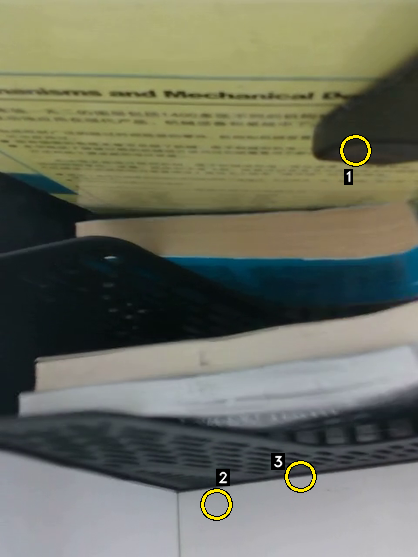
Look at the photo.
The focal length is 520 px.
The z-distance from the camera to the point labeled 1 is 0.098 m.
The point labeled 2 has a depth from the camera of 0.456 m.
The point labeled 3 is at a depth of 0.437 m.
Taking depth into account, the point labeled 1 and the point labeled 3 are 0.388 m apart.
